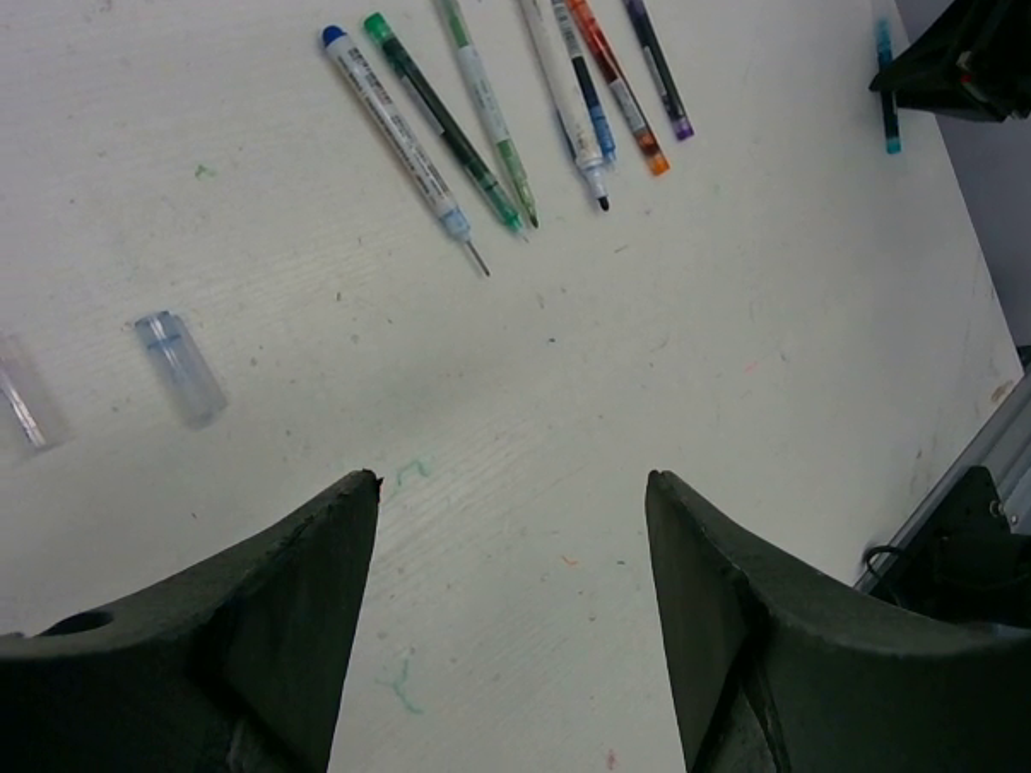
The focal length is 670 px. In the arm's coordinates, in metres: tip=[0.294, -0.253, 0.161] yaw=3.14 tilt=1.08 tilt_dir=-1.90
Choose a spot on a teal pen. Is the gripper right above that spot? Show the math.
Teal pen: pixel (378, 29)
Where the gripper would land: (347, 471)
Offset right in the image ≈ 0.003 m
Offset up in the image ≈ 0.195 m
Image right, in the arm's axes = (cos(yaw), sin(yaw)) = (cos(3.14), sin(3.14)) = (-1.000, 0.002)
Image up, in the arm's axes = (-sin(yaw), cos(yaw)) = (-0.002, -1.000)
Move = offset right × image right + offset up × image up = 0.003 × (-1.000, 0.002) + 0.195 × (-0.002, -1.000) = (-0.003, -0.195) m
Target = tip + move = (0.294, -0.253) + (-0.003, -0.195) = (0.291, -0.448) m
Distance to move = √((-0.003)² + (-0.195)²) = 0.195 m
Lined up (within 0.02 m)? 0.195 ≥ 0.02, so no
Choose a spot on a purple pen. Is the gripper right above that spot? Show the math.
Purple pen: pixel (633, 4)
Where the gripper would land: (347, 471)
Offset right in the image ≈ 0.151 m
Offset up in the image ≈ 0.268 m
Image right, in the arm's axes = (cos(yaw), sin(yaw)) = (cos(3.14), sin(3.14)) = (-1.000, 0.002)
Image up, in the arm's axes = (-sin(yaw), cos(yaw)) = (-0.002, -1.000)
Move = offset right × image right + offset up × image up = 0.151 × (-1.000, 0.002) + 0.268 × (-0.002, -1.000) = (-0.152, -0.268) m
Target = tip + move = (0.294, -0.253) + (-0.152, -0.268) = (0.142, -0.521) m
Distance to move = √((-0.152)² + (-0.268)²) = 0.308 m
Lined up (within 0.02 m)? 0.308 ≥ 0.02, so no
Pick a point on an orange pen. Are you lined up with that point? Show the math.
Orange pen: pixel (606, 59)
Where the gripper would land: (347, 471)
Offset right in the image ≈ 0.129 m
Offset up in the image ≈ 0.225 m
Image right, in the arm's axes = (cos(yaw), sin(yaw)) = (cos(3.14), sin(3.14)) = (-1.000, 0.002)
Image up, in the arm's axes = (-sin(yaw), cos(yaw)) = (-0.002, -1.000)
Move = offset right × image right + offset up × image up = 0.129 × (-1.000, 0.002) + 0.225 × (-0.002, -1.000) = (-0.129, -0.225) m
Target = tip + move = (0.294, -0.253) + (-0.129, -0.225) = (0.165, -0.478) m
Distance to move = √((-0.129)² + (-0.225)²) = 0.259 m
Lined up (within 0.02 m)? 0.259 ≥ 0.02, so no
